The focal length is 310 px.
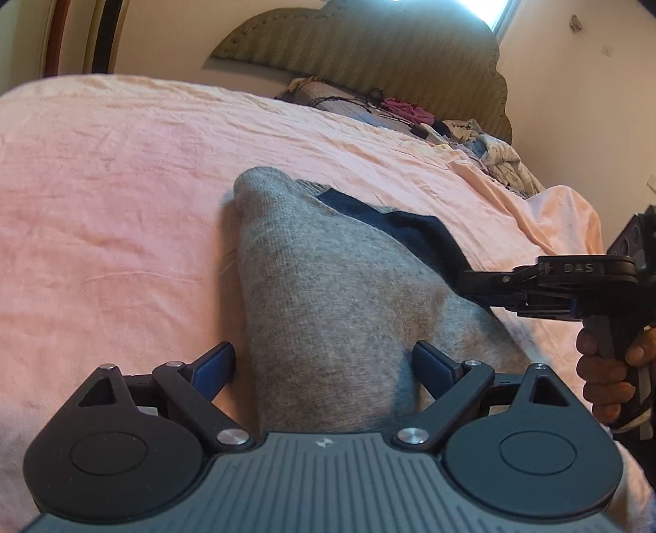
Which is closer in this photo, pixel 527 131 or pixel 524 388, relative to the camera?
pixel 524 388

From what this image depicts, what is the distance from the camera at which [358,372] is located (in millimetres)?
112

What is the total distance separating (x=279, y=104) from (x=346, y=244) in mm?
494

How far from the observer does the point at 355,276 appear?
0.494 ft

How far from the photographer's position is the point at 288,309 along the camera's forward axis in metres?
0.128

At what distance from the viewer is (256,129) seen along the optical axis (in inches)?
14.84

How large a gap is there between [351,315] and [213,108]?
1.348ft

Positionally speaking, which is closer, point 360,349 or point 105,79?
point 360,349

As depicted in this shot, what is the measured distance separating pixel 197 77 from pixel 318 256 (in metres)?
1.290

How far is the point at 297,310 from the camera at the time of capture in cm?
12.7

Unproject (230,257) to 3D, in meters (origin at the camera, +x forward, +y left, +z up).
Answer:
(0.194, 0.061, 0.010)

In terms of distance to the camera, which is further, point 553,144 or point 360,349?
point 553,144

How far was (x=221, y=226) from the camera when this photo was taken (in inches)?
8.42

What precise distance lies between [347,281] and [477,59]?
1.884m

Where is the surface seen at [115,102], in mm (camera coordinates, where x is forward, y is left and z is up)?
(314, 299, 244)

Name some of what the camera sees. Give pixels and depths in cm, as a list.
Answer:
- small grey knit garment (320,295): 13.3 cm
- padded headboard (369,53): 115.0 cm
- pink bed sheet (115,197): 19.1 cm

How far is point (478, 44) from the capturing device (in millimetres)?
1200

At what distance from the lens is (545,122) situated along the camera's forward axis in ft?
5.304
